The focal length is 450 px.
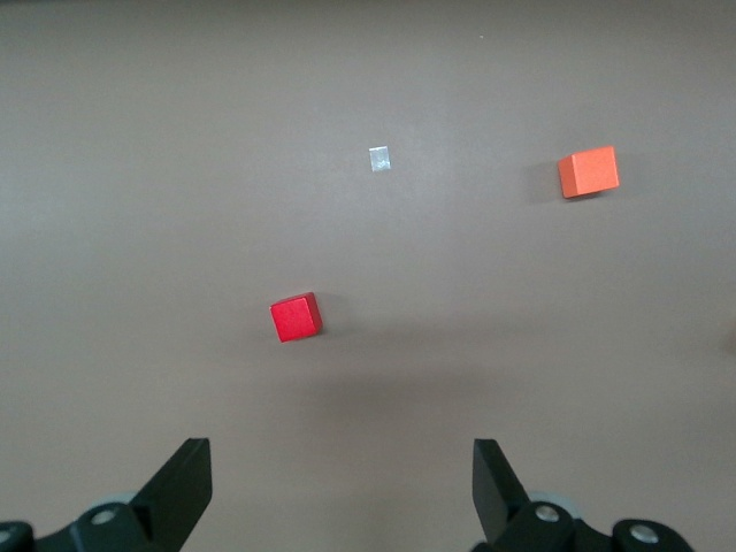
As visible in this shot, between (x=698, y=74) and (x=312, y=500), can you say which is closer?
(x=698, y=74)

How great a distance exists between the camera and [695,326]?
58.2 centimetres

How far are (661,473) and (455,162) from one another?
51.1 cm

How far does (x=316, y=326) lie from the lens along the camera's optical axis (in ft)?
1.893

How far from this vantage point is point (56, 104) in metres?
0.588

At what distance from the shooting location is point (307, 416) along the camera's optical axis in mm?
626

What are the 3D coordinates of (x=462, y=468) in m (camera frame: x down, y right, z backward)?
(0.264, 0.128, -0.624)

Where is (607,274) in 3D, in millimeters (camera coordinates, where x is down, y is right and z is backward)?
(-9, 309, -580)

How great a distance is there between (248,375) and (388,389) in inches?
7.69

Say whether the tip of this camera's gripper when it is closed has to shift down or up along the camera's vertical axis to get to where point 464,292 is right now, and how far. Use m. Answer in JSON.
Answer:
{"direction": "up", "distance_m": 0.047}

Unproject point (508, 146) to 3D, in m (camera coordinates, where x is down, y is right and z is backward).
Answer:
(-0.171, 0.175, -0.566)

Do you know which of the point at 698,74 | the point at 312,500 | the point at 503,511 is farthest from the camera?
the point at 312,500

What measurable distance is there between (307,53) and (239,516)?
65.3cm

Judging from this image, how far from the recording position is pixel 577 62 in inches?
21.61

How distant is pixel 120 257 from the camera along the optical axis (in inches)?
24.05

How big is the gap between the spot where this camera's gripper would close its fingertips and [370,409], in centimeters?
47.1

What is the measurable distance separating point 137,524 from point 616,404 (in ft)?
2.103

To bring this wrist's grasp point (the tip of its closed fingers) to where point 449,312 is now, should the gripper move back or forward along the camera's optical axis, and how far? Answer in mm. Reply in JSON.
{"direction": "forward", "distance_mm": 433}

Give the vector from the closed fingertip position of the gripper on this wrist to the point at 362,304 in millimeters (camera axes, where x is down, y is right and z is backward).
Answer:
(-31, -2, -438)

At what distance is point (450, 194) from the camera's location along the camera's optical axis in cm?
57.7

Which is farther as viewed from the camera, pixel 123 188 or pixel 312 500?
pixel 312 500

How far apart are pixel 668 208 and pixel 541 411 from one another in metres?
0.311

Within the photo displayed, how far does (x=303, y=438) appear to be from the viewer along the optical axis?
24.85 inches

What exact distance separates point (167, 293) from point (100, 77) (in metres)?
0.297

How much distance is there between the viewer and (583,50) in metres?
0.547

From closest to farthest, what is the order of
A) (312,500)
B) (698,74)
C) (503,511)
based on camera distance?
(503,511) < (698,74) < (312,500)

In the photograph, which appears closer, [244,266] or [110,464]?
[244,266]
